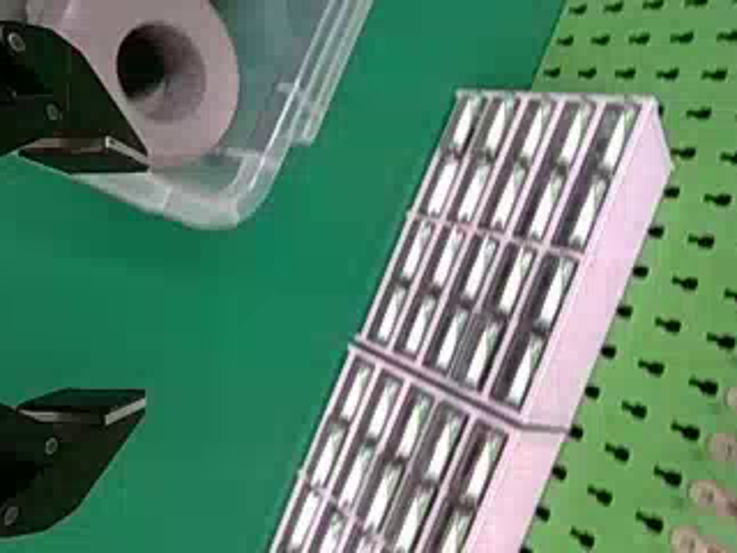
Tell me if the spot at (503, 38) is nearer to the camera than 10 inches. No
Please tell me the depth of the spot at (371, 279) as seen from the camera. 23.5 inches
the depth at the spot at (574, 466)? 22.1 inches
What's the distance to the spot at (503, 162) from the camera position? 21.4 inches
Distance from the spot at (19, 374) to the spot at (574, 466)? 21.6 inches
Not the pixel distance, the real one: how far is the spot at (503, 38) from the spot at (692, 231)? 13.2 inches
